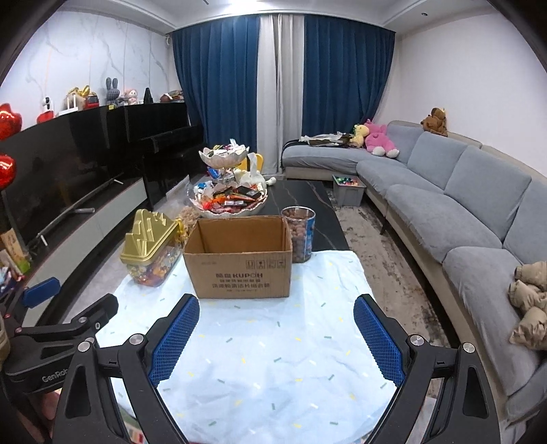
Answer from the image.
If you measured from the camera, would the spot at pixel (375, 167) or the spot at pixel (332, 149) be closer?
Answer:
The spot at pixel (375, 167) sits closer.
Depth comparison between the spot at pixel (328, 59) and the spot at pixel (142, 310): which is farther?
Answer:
The spot at pixel (328, 59) is the more distant one.
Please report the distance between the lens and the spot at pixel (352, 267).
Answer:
It's about 1.9 ft away.
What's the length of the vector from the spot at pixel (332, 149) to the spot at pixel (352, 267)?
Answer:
That's roughly 5.8 ft.
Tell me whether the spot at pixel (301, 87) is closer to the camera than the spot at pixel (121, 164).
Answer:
no
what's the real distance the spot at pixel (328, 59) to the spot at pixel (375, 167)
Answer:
Around 5.6 ft, point to point.
